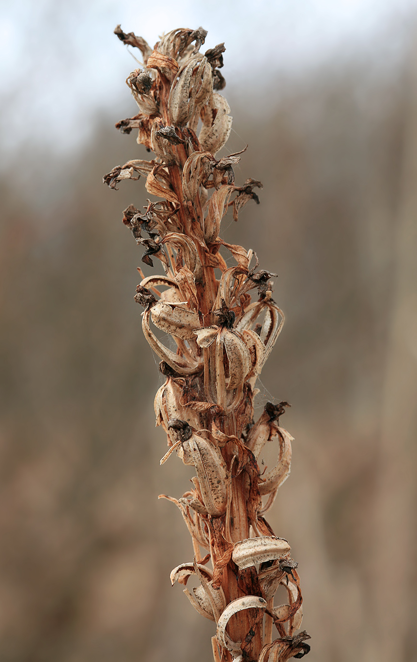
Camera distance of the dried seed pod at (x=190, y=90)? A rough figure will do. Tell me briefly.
It's about 11 cm away.

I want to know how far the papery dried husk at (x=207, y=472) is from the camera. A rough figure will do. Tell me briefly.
Its depth is about 10 cm.

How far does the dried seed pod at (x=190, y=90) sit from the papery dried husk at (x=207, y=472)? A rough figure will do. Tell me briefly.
They're about 7 cm apart.

